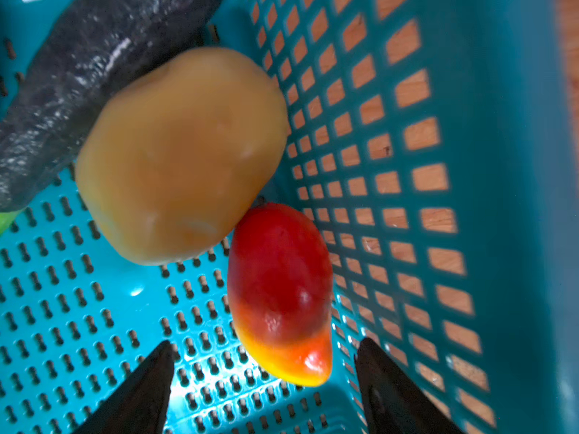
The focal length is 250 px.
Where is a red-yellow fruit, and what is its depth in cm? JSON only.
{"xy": [281, 292], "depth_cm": 10.0}
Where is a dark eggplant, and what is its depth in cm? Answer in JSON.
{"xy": [70, 99], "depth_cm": 10.2}
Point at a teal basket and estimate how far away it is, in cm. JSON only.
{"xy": [517, 190], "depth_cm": 4.8}
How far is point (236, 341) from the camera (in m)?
0.15
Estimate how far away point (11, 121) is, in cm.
10.0
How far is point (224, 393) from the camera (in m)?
0.15
